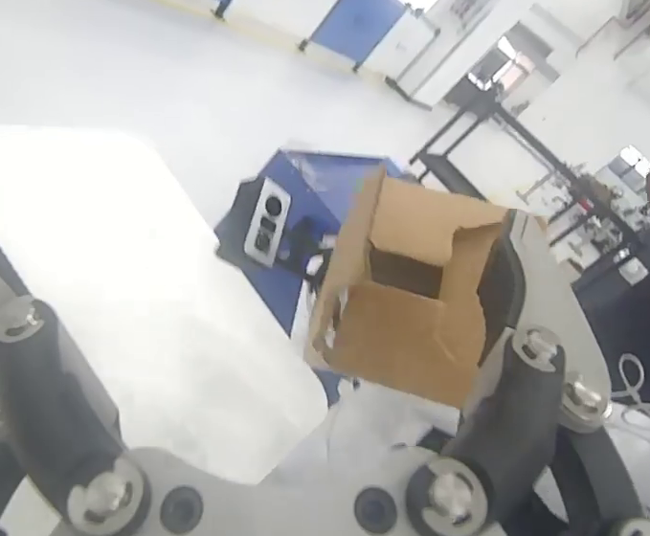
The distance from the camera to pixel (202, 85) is 2.76 meters.
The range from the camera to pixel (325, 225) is 0.79 meters.
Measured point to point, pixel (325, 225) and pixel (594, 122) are 7.12 meters apart.
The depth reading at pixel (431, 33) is 5.86 meters.
